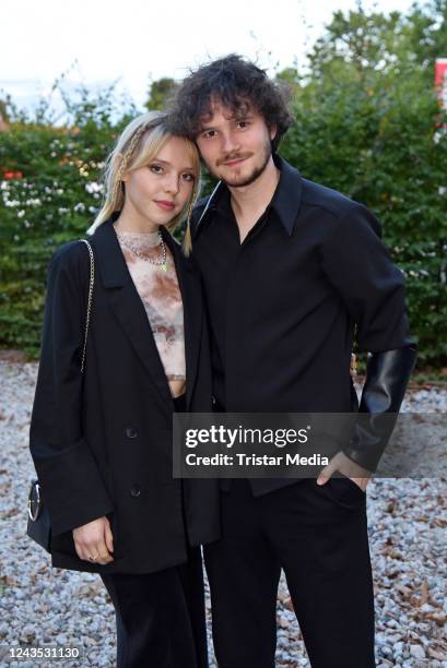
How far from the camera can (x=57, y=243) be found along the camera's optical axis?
8.32m

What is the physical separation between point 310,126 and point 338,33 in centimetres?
1086

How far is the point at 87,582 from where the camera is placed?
3895mm

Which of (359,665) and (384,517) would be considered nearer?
(359,665)

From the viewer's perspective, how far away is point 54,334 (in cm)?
201

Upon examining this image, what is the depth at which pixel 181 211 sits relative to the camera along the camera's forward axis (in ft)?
7.77

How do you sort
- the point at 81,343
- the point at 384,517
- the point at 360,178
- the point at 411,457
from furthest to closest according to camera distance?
the point at 360,178
the point at 411,457
the point at 384,517
the point at 81,343

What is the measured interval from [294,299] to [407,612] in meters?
2.08

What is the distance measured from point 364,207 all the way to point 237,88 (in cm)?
49

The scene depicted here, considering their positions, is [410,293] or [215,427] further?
[410,293]

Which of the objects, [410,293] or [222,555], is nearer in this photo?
[222,555]

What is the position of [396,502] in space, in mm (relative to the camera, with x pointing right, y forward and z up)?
(1096, 4867, -1072)

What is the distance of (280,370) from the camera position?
6.86 ft

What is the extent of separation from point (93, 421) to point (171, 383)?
0.79 ft

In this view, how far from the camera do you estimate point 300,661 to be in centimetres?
315

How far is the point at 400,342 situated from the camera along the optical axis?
2.12 metres

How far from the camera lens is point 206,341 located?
2.18m

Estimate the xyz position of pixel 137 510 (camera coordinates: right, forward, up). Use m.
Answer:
(-0.24, 2.09, -0.48)

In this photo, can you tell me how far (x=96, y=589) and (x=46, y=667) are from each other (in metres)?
0.69

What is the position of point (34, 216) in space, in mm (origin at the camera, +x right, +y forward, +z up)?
(-2060, 8352, 1280)

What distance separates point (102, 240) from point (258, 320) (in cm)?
49

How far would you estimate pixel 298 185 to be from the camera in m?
2.17

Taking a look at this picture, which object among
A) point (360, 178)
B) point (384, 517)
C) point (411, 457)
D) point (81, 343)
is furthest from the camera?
point (360, 178)
